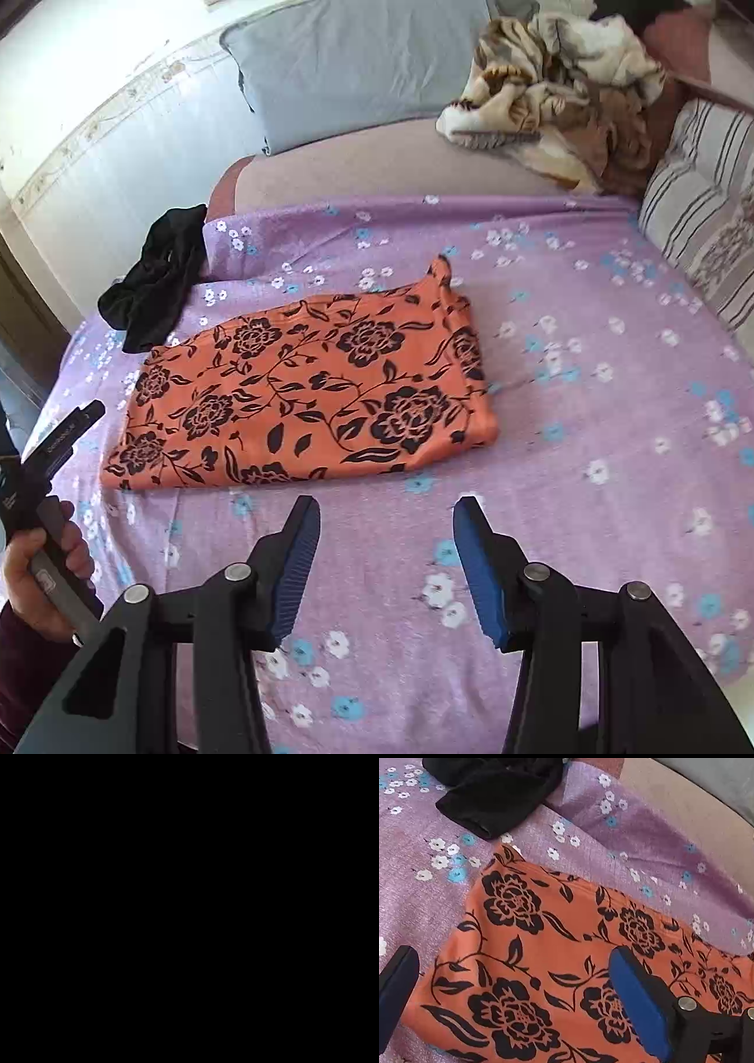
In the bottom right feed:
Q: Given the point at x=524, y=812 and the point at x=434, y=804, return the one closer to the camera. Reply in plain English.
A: Pretty sure it's the point at x=434, y=804.
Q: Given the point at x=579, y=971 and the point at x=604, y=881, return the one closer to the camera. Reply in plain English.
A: Pretty sure it's the point at x=579, y=971.
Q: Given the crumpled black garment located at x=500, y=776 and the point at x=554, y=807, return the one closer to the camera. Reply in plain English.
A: Pretty sure it's the crumpled black garment located at x=500, y=776.
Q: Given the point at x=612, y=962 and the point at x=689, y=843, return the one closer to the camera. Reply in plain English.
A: Pretty sure it's the point at x=612, y=962.
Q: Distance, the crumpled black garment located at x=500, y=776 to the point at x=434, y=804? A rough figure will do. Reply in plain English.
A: I'd say 12 centimeters.
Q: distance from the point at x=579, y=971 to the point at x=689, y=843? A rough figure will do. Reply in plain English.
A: It's about 38 centimeters.
